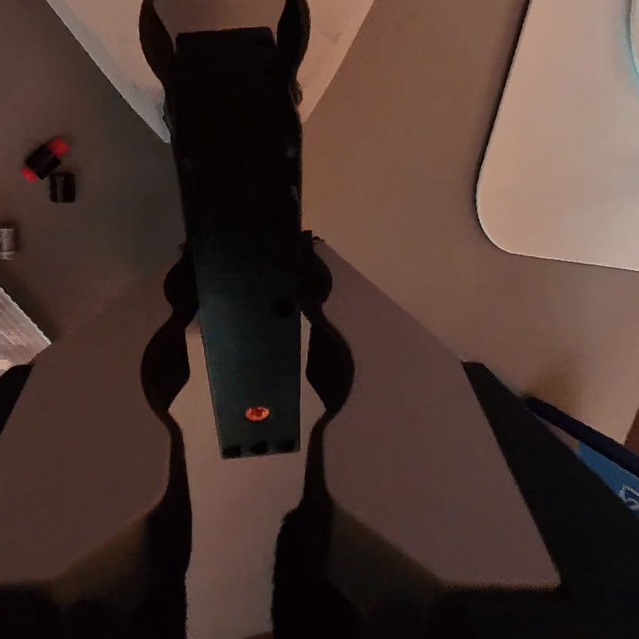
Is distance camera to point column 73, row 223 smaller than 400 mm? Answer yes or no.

yes

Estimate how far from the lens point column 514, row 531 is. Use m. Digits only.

0.072

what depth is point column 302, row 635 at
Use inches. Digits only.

10.4

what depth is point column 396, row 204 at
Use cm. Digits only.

22.9

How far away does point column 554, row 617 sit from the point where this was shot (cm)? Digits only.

6.4

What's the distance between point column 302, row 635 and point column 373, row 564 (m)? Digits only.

0.225

